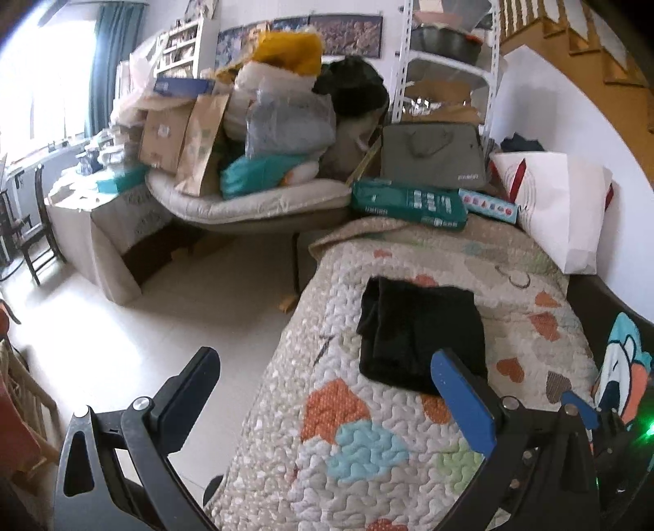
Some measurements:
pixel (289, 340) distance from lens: 0.423 m.
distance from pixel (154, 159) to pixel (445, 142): 1.082 m.
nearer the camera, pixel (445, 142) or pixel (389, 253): Pixel (389, 253).
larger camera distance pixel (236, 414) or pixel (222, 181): Pixel (222, 181).
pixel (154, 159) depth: 0.716 m.
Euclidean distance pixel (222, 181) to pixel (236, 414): 0.673 m.
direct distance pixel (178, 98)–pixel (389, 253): 0.863 m.
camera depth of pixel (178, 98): 0.593 m.
